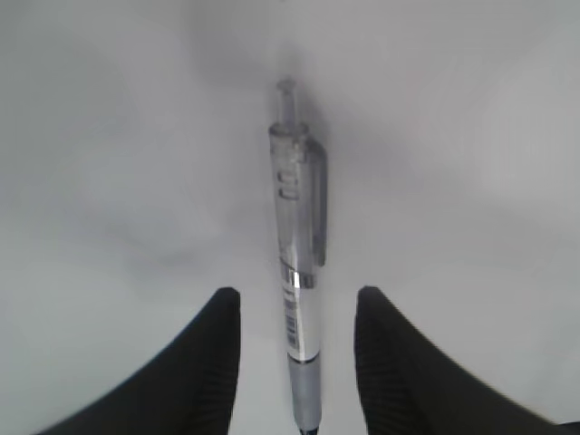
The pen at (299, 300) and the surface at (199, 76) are 7.5cm apart.
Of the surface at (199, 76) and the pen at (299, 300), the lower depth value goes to the surface at (199, 76).
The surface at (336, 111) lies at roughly 12.1cm from the camera.
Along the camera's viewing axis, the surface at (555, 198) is 14.1cm out.
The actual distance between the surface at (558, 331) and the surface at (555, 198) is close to 6.3cm.
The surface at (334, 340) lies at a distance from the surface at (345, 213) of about 5.5cm.
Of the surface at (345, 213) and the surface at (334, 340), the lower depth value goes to the surface at (345, 213).
